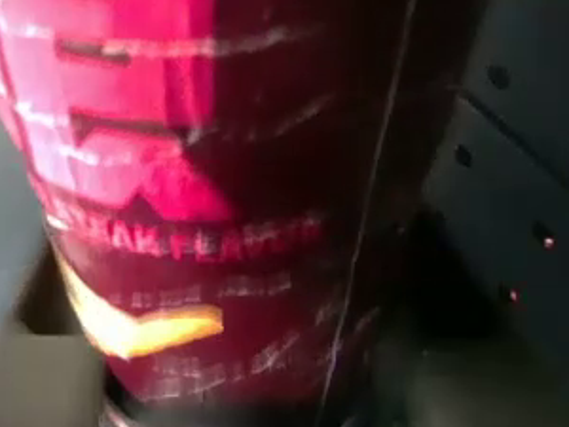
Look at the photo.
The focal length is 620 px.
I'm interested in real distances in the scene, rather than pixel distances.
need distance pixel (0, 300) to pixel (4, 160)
about 53 millimetres
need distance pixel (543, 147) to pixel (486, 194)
about 24 millimetres
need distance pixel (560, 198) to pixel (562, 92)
about 22 millimetres
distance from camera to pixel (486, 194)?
about 150 millimetres
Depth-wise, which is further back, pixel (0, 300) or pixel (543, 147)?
pixel (0, 300)
